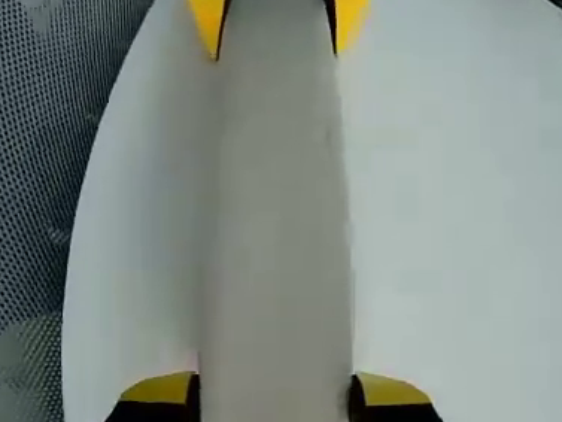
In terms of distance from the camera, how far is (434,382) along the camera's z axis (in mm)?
126

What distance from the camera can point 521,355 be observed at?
13.1 cm

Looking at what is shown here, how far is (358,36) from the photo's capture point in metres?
0.190

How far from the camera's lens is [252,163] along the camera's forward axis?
0.390ft

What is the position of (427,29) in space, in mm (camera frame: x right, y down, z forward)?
(118, -149, 204)

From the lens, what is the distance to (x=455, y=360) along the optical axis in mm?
130

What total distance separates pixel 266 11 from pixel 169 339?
0.575ft

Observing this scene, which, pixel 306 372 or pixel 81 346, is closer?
pixel 306 372

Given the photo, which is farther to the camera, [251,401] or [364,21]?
[364,21]

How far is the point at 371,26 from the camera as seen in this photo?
19.6cm

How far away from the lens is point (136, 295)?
0.129m

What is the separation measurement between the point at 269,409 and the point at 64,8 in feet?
0.803

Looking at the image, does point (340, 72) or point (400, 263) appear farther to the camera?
point (340, 72)

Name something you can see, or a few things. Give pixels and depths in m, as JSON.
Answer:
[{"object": "case", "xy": [275, 233], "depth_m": 0.111}]

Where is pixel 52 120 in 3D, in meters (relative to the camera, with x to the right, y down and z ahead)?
(-0.131, -0.056, 0.143)

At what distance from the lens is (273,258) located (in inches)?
4.25

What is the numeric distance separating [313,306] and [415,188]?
9.1 centimetres

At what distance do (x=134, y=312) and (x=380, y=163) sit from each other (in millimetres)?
141
